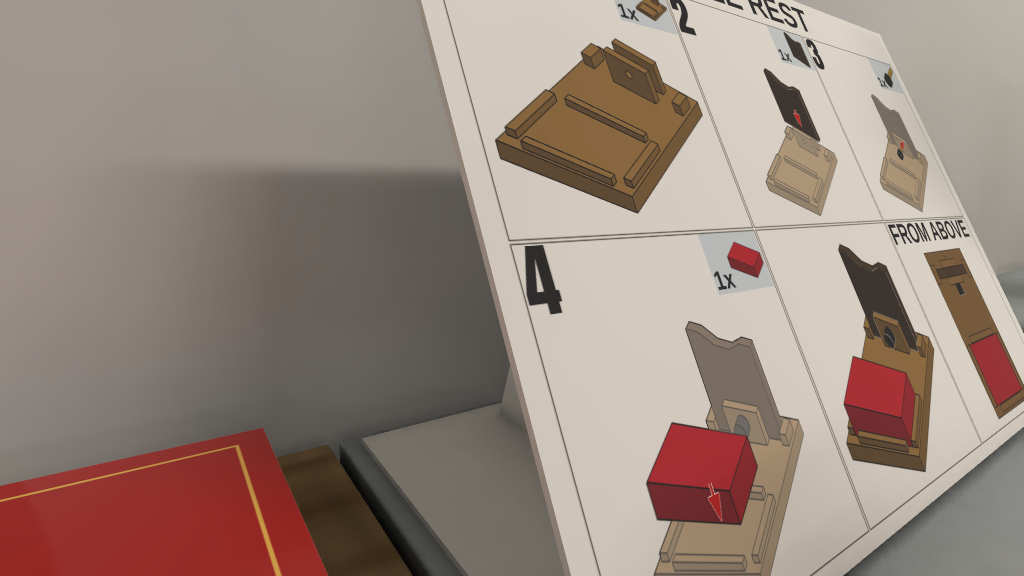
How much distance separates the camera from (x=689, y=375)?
0.614 feet

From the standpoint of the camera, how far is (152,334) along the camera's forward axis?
0.813 feet

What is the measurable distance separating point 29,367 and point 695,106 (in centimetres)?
31.6

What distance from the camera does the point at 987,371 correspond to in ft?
1.049

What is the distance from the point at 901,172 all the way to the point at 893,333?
14.3 centimetres

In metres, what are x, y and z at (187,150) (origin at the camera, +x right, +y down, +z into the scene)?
(-0.149, -0.063, 0.241)

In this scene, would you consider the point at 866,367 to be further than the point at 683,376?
Yes

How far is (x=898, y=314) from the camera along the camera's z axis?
284mm

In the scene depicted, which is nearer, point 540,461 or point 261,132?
point 540,461

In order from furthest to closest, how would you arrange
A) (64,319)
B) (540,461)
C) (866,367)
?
(866,367)
(64,319)
(540,461)

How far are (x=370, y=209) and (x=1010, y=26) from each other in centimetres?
100.9

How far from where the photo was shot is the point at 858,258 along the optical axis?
0.925 feet

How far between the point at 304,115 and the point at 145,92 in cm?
6.6

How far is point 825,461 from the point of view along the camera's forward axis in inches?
8.30

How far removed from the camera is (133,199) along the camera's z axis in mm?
234

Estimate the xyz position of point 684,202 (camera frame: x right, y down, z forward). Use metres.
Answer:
(0.072, -0.036, 0.219)

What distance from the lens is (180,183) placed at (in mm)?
242

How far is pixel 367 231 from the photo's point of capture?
0.971ft

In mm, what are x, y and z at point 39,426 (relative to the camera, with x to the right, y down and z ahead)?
(-207, 61, 231)

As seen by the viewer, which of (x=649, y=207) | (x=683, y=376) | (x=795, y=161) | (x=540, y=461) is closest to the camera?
(x=540, y=461)

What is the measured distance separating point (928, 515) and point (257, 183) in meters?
0.352

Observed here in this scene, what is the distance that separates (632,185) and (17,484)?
244 millimetres

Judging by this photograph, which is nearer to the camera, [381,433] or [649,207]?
[649,207]
